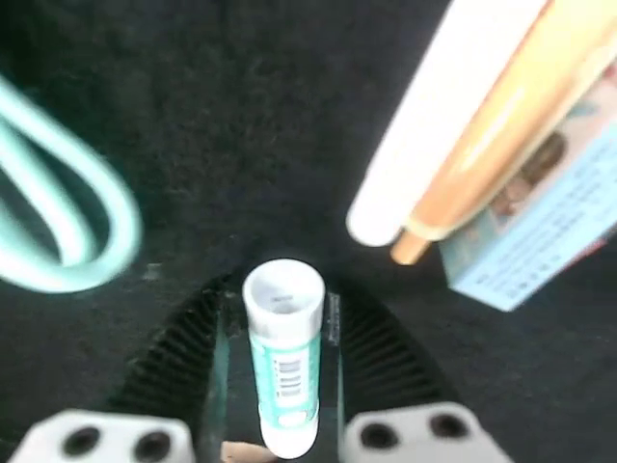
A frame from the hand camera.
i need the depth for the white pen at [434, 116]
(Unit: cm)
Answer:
I'd say 8.5 centimetres.
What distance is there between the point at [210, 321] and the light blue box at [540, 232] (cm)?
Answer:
That's roughly 7.9 centimetres.
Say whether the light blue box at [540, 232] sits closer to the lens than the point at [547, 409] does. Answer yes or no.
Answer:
Yes.
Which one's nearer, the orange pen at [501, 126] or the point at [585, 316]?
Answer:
The orange pen at [501, 126].
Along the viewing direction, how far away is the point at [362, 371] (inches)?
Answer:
I'd say 3.7 inches.
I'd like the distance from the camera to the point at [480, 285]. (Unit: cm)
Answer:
About 10.3 centimetres.
